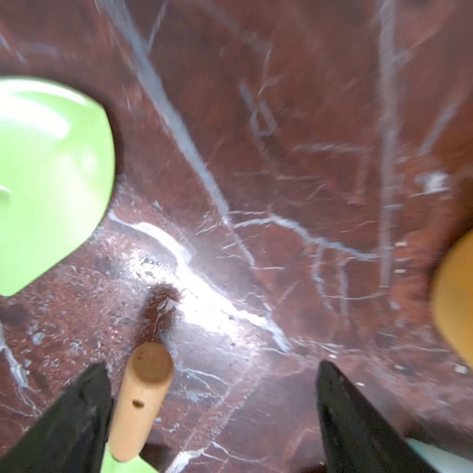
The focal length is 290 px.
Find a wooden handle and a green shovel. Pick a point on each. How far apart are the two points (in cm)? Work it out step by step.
Wooden handle: at (148, 373), depth ≈ 13.2 cm
Green shovel: at (5, 166), depth ≈ 13.0 cm
Gap in the image plane ≈ 10.9 cm
Depth gap = 13.2 - 13.0 = 0.2 cm
Total distance = sqrt(gap in the image plane^2 + depth gap^2) = sqrt(10.9^2 + 0.2^2) = 10.9 cm
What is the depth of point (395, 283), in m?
0.162
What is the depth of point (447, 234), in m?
0.153
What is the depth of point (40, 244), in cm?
13.9
